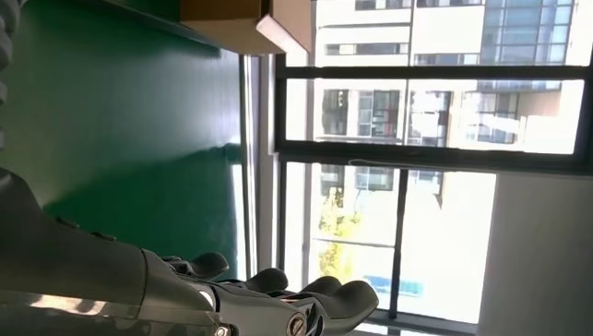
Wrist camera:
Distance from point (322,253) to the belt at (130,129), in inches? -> 113.3 inches
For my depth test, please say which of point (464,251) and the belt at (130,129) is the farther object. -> Point (464,251)
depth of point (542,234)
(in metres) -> 2.471 metres
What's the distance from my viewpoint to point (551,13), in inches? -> 98.6 inches
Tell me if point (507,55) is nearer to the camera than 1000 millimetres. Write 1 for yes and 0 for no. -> 0
